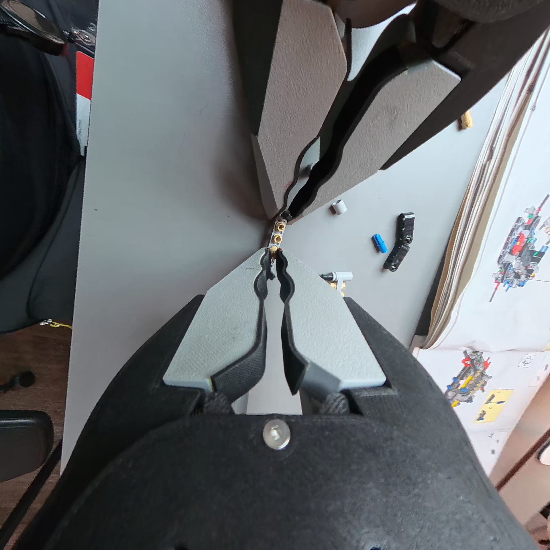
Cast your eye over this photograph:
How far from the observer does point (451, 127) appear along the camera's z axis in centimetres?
15.8

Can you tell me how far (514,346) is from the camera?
22.5 centimetres

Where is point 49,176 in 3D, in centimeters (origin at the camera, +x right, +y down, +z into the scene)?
(-19.3, -8.5, 19.8)

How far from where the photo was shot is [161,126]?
132 millimetres

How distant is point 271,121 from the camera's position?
0.295ft

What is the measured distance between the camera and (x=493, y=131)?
0.162 m

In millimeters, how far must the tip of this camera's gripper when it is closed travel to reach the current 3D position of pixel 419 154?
124

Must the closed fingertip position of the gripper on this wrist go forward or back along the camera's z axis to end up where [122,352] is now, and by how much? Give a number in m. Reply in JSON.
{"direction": "forward", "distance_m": 0.024}

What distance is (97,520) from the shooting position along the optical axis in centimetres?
3.9

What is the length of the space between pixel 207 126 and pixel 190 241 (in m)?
0.070

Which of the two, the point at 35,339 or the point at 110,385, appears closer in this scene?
the point at 110,385

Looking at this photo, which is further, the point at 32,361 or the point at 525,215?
the point at 32,361

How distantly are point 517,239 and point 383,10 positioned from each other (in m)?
0.203

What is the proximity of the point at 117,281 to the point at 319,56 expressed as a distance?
0.165 metres

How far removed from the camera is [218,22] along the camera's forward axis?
12.0cm

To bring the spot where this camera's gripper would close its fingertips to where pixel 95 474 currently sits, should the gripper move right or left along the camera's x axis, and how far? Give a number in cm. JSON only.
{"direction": "left", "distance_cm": 3.6}

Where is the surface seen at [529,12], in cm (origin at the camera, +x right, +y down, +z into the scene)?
(7.1, -7.3, 6.4)

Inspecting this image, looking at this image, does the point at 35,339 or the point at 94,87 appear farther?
the point at 35,339

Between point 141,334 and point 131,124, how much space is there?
5.43 inches

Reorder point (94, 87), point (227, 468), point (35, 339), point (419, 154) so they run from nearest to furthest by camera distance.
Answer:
point (227, 468), point (94, 87), point (419, 154), point (35, 339)

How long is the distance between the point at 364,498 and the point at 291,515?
0.013m

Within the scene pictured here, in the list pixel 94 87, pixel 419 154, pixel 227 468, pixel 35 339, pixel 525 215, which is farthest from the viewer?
pixel 35 339

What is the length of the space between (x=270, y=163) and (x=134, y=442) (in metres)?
0.108

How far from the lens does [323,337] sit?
0.078 meters

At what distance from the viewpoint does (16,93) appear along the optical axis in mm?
159

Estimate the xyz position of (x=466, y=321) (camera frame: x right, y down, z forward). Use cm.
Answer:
(16.3, 4.0, 19.6)

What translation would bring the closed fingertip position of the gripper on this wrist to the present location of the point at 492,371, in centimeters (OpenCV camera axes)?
(23.6, 11.9, 9.7)
